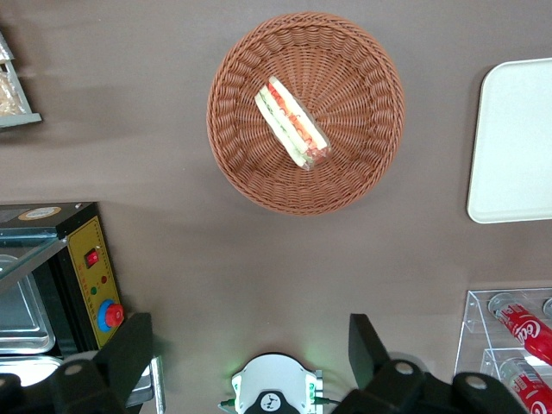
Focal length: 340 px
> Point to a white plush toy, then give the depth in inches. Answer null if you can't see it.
null
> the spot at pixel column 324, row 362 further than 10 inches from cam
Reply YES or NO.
YES
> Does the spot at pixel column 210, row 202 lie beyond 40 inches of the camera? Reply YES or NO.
NO
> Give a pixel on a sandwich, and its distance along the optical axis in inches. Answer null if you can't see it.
column 293, row 121, 18 inches
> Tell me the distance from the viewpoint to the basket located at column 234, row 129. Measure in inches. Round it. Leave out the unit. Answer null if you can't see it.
21
